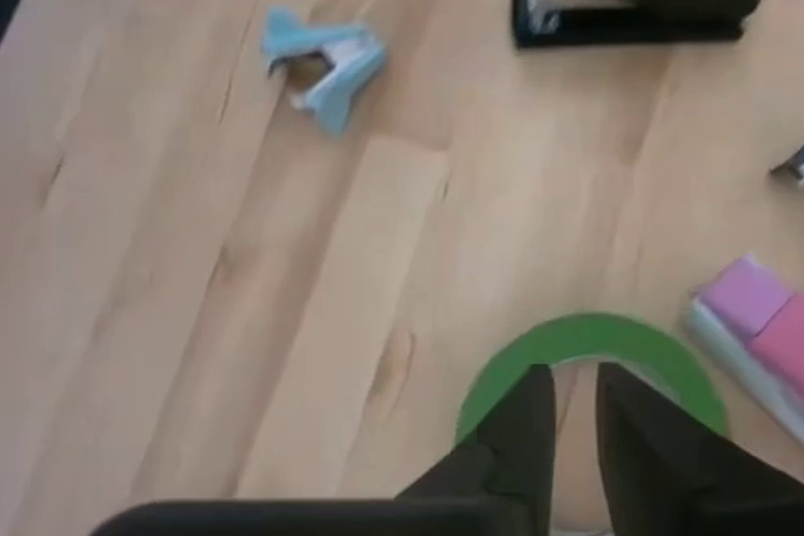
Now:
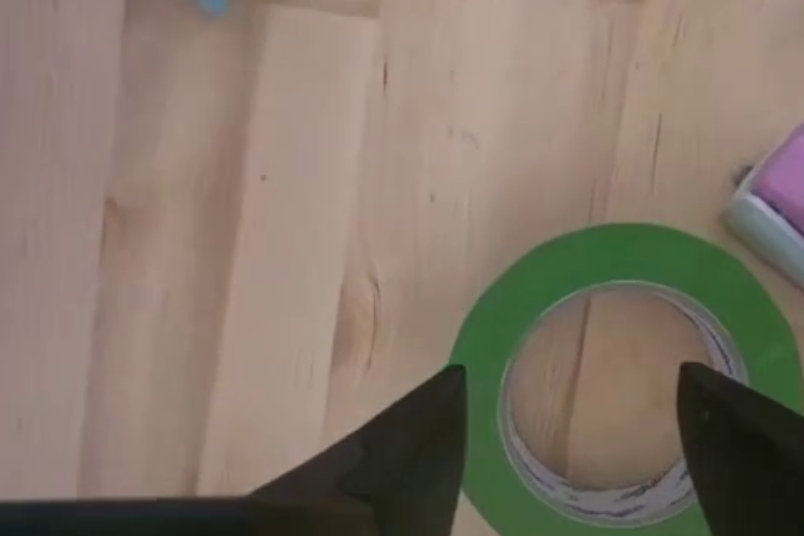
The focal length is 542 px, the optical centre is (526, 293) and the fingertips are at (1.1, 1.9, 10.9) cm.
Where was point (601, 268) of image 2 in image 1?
[589, 344]
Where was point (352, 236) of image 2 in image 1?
[402, 300]
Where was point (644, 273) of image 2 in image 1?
[620, 351]
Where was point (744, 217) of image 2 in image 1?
[695, 319]
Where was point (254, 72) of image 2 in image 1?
[351, 177]
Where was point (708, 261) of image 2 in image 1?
[667, 348]
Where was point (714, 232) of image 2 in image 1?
[675, 330]
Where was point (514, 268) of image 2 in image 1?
[523, 336]
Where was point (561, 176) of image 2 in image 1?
[565, 275]
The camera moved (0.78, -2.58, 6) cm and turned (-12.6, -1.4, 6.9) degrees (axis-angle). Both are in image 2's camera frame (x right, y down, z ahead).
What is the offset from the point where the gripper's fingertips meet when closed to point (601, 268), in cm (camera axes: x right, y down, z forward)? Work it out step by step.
Same point in image 1: (589, 344)
Lens distortion: small
Corrected for the turn = (589, 344) rotated by (12.6, 1.4, -6.9) degrees = (601, 216)
Parallax in y = 216 - 268 = -52 px
Pixels from centre = 216 - 293 = -77 px
Depth = (focal length · move down - pixels from centre · move ahead) / parallax = (542 · (-2.58) - (-77) · 6) / (-52) = (-1398.36 - (-462)) / (-52) = -936.36 / (-52) = 18.0 cm
Right of the camera = (x - centre x) · depth / focal length = (601 - 526) · 18.0 / 542 = 2.5 cm
Down from the camera = (y - centre y) · depth / focal length = (268 - 293) · 18.0 / 542 = -0.8 cm
Offset = (right, down, depth) - fingertips = (2.5, -0.8, 18.0) - (1.1, 1.9, 10.9) = (1.4, -2.7, 7.1) cm
If I closed now, would that point be between the fingertips? no
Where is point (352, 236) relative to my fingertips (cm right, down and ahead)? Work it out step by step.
Same point in image 1: (402, 300)
Lens distortion: small
Corrected for the turn = (402, 300) rotated by (12.6, 1.4, -6.9) degrees = (408, 194)
Parallax in x = 408 - 352 = 56 px
Pixels from centre = 408 - 526 = -118 px
Depth = (focal length · move right - pixels from centre · move ahead) / parallax = (542 · 0.78 - (-118) · 6) / 56 = (422.76 - (-708)) / 56 = 1130.76 / 56 = 20.2 cm
Right of the camera = (x - centre x) · depth / focal length = (352 - 526) · 20.2 / 542 = -6.5 cm
Down from the camera = (y - centre y) · depth / focal length = (236 - 293) · 20.2 / 542 = -2.1 cm
Offset = (right, down, depth) - fingertips = (-6.5, -2.1, 20.2) - (1.1, 1.9, 10.9) = (-7.6, -4.0, 9.3) cm
If I closed now, would that point be between the fingertips? no
